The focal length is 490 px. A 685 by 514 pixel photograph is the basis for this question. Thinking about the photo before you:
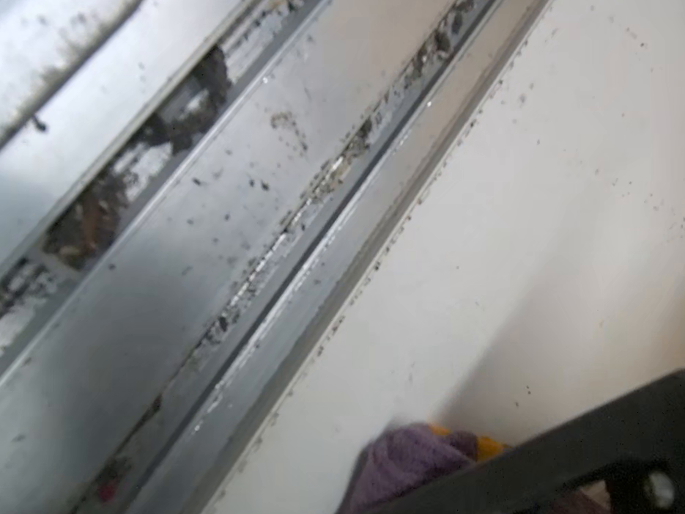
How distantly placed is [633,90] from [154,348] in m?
0.17

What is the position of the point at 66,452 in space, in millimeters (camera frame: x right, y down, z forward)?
(-45, 31, 81)

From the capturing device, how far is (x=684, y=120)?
198 mm

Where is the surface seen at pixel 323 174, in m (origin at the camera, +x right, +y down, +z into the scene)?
(-0.003, -0.016, 0.104)

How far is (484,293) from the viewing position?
5.52 inches

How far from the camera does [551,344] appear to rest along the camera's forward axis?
0.532 feet

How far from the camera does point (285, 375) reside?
106mm

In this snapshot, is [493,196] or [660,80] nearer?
[493,196]

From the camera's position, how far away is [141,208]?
85 millimetres

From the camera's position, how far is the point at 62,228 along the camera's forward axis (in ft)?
0.26

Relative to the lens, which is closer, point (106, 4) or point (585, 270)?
point (106, 4)

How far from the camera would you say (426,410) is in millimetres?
131

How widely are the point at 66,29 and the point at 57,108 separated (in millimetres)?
10

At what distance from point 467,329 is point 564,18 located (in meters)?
0.09

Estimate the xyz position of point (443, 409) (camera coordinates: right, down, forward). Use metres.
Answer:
(0.029, 0.041, 0.135)

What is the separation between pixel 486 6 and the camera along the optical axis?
0.414 ft

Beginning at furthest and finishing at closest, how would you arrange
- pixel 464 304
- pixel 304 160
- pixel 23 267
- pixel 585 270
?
pixel 585 270 > pixel 464 304 > pixel 304 160 > pixel 23 267

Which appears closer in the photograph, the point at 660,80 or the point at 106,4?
the point at 106,4

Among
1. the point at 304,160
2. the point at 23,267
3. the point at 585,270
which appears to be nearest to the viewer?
the point at 23,267

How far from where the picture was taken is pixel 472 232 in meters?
0.14

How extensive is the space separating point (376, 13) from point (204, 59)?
1.51 inches

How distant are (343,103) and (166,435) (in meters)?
0.07

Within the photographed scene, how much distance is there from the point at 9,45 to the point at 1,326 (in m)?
0.04
